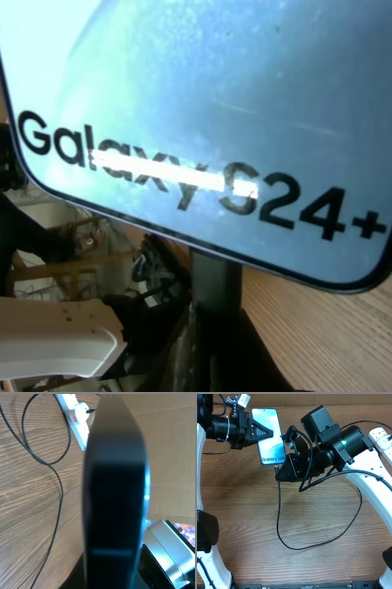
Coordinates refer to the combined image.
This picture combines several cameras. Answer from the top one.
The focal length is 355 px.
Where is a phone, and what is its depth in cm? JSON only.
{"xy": [229, 98], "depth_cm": 4.9}
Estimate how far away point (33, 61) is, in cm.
6.0
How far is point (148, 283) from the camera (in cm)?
54.2
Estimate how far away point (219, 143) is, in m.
0.05
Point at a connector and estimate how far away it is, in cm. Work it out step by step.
Position in the image: (214, 285)
Edges: (192, 281), (241, 281)
Span in the image = 241 - 192 = 49 px
Actual span ~ 1.2 cm
Depth = focal length * actual span / span in the image = 355 * 1.2 / 49 = 8.7 cm
